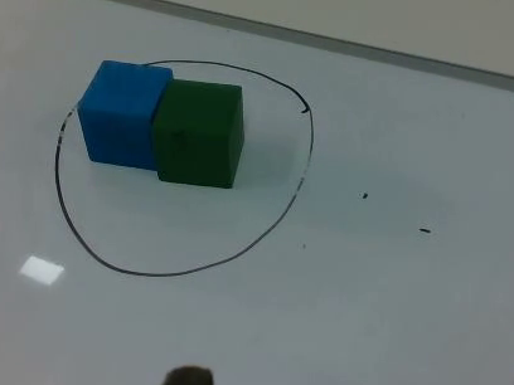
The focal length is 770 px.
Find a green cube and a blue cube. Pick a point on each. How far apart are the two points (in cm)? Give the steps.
Green cube: pixel (198, 127), depth ≈ 47.1 cm
Blue cube: pixel (119, 102), depth ≈ 48.8 cm
Gap across the image ≈ 5.5 cm
Depth gap = 48.8 - 47.1 = 1.7 cm
Total distance = √(gap across the image² + depth gap²) = √(5.5² + 1.7²) = 5.8 cm
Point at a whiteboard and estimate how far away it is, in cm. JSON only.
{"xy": [371, 341], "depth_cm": 42.8}
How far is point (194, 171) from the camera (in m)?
0.50
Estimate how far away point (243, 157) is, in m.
0.53
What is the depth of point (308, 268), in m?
0.46
